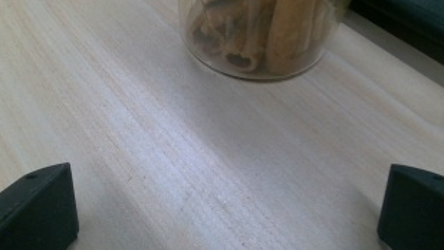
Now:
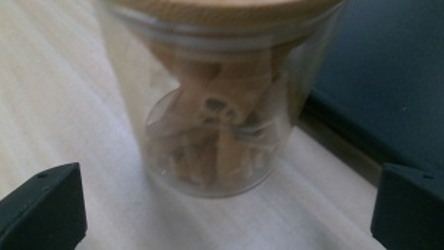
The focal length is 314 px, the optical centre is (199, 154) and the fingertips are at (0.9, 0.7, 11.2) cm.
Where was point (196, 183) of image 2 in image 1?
[246, 61]
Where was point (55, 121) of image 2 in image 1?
[93, 15]
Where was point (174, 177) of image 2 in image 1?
[223, 57]
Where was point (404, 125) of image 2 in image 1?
out of view
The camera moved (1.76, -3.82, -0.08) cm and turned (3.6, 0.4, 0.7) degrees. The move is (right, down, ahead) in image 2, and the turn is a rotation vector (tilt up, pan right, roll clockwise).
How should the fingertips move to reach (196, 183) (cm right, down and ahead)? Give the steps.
In image 1: (246, 61)
Lens distortion: small
Corrected for the turn = (246, 61) rotated by (-3.6, -0.4, -0.7) degrees = (242, 82)
Disparity in y = 82 - 183 = -101 px
Pixels from centre = 82 - 154 = -72 px
Depth = (focal length × move down - pixels from centre × move ahead) / disparity = (314 × (-3.82) - (-72) × (-0.08)) / (-101) = (-1199.48 - 5.76) / (-101) = -1205.24 / (-101) = 11.9 cm
Right of the camera = (x - centre x) × depth / focal length = (196 - 199) × 11.9 / 314 = -0.1 cm
Down from the camera = (y - centre y) × depth / focal length = (183 - 154) × 11.9 / 314 = 1.1 cm
From the fingertips = (right, down, depth) - fingertips = (-0.1, 1.1, 11.9) - (0.9, 0.7, 11.2) = (-1.0, 0.4, 0.7) cm
Between the fingers? maybe
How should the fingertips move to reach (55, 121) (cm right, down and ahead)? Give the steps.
In image 1: (93, 15)
Lens distortion: small
Corrected for the turn = (93, 15) rotated by (-3.6, -0.4, -0.7) degrees = (92, 39)
Disparity in y = 39 - 121 = -82 px
Pixels from centre = 39 - 154 = -115 px
Depth = (focal length × move down - pixels from centre × move ahead) / disparity = (314 × (-3.82) - (-115) × (-0.08)) / (-82) = (-1199.48 - 9.2) / (-82) = -1208.68 / (-82) = 14.7 cm
Right of the camera = (x - centre x) × depth / focal length = (55 - 199) × 14.7 / 314 = -6.7 cm
Down from the camera = (y - centre y) × depth / focal length = (121 - 154) × 14.7 / 314 = -1.5 cm
From the fingertips = (right, down, depth) - fingertips = (-6.7, -1.5, 14.7) - (0.9, 0.7, 11.2) = (-7.6, -2.2, 3.5) cm
Between the fingers? no
